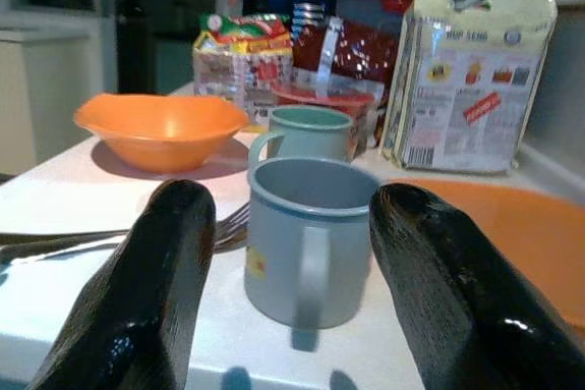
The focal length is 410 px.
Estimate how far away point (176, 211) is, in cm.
8.3
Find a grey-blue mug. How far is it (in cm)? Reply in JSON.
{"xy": [309, 236], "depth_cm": 20.6}
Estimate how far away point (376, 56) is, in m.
0.53
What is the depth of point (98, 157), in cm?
46.6
